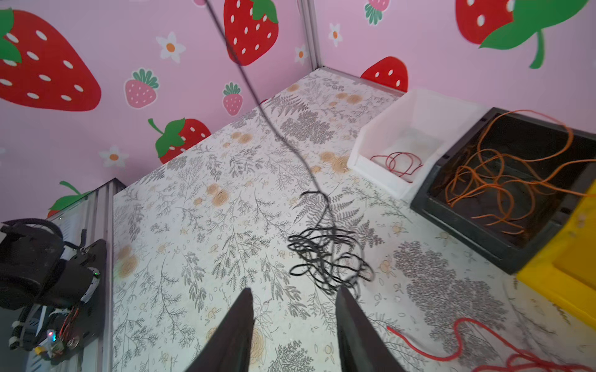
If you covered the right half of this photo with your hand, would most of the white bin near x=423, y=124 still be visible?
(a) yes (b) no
b
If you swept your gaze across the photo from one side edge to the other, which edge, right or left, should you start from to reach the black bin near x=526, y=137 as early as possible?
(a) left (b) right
b
